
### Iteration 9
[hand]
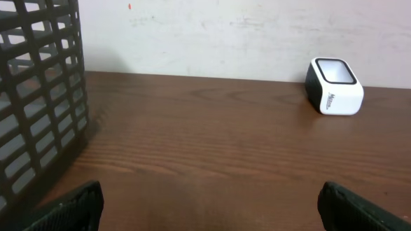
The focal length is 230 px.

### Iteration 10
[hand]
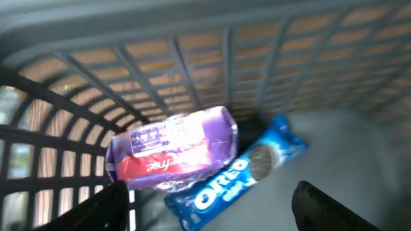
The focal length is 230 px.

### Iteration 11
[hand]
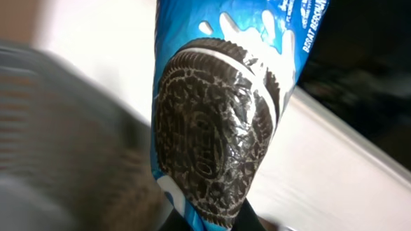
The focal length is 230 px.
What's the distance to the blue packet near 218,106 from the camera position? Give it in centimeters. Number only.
6.4
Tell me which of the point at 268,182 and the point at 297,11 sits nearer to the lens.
point at 297,11
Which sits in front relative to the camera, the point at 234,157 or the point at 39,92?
point at 234,157
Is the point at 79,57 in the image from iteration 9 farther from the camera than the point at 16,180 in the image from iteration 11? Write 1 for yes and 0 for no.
0
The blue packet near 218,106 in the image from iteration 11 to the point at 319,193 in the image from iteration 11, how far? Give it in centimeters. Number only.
68.0
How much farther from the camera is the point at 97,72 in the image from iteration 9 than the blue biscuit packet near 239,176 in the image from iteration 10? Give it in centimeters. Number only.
32.3
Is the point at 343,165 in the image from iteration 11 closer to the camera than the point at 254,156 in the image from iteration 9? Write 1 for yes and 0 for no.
0
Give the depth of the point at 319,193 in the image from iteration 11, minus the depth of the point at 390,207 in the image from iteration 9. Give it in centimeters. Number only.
34.0
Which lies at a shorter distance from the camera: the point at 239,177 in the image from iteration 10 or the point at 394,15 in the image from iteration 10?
point at 394,15 in the image from iteration 10
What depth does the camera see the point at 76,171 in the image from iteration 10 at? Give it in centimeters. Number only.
21.6
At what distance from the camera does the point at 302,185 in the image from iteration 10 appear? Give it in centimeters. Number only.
8.9
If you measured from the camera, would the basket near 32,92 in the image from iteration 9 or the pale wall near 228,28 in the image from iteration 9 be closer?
basket
